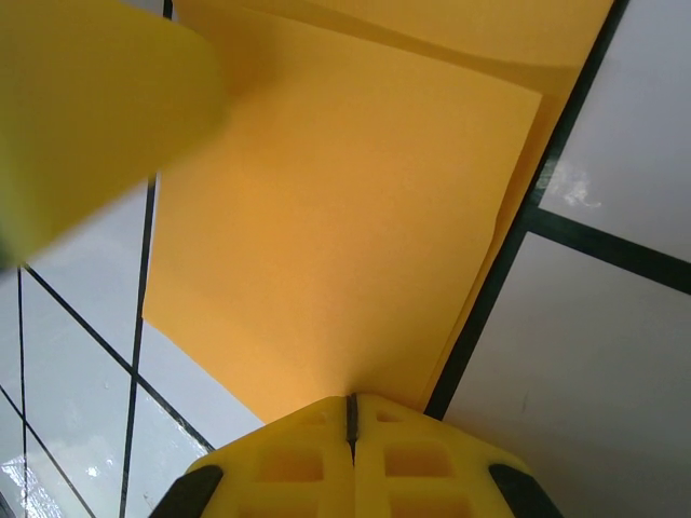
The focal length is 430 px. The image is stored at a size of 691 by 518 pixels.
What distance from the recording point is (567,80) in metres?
0.061

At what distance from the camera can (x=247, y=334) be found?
11.1 cm

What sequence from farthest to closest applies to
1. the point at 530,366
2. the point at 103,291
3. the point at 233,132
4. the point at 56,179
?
the point at 103,291
the point at 233,132
the point at 530,366
the point at 56,179

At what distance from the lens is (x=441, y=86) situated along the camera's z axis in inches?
2.78

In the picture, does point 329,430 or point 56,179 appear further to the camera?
point 329,430

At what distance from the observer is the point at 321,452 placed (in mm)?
69

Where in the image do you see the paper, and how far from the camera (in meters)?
[346,216], 0.086 meters

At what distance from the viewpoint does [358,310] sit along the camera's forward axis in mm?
89

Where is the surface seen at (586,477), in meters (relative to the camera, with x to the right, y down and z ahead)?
(0.040, 0.035, 0.069)

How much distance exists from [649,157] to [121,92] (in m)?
0.072

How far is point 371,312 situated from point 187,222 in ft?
0.202

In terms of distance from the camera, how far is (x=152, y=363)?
144 mm

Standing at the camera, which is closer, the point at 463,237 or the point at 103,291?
the point at 463,237

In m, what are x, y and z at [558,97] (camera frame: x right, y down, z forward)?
(0.031, -0.024, 0.062)

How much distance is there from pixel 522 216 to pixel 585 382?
0.028 metres

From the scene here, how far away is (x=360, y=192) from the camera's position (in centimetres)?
8.3

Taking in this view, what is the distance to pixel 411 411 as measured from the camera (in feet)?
0.262

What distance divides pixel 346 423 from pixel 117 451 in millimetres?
143
